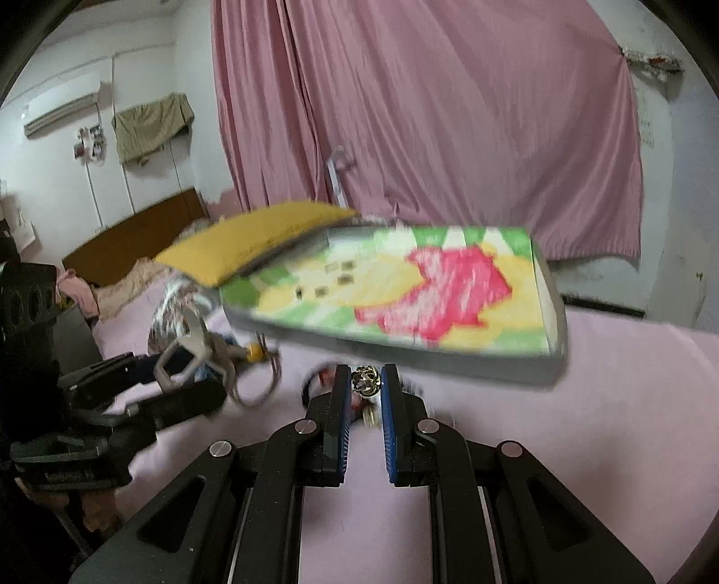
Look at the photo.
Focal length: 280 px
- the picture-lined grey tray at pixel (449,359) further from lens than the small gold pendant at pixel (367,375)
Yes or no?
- yes
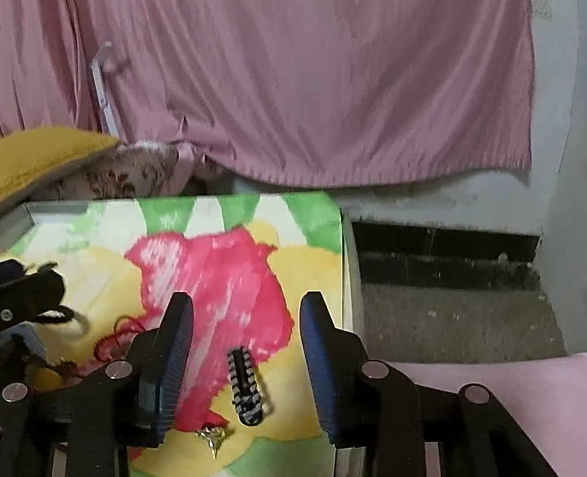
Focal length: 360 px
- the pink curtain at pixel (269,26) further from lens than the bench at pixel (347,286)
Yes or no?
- yes
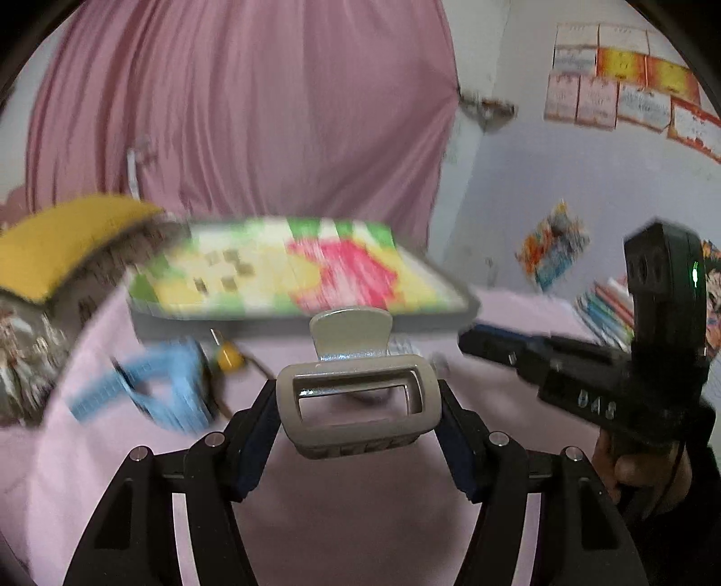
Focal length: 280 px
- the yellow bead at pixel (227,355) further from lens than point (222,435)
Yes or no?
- yes
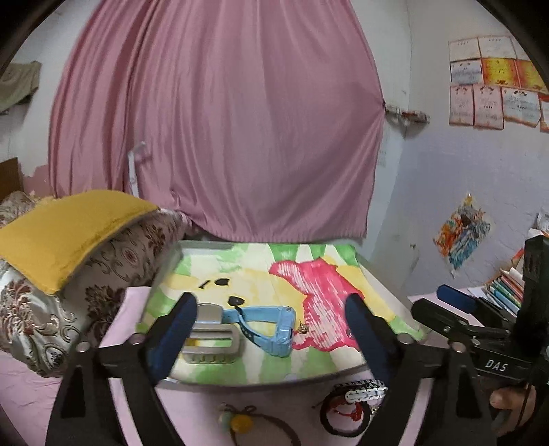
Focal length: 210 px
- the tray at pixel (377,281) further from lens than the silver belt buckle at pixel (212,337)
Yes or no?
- yes
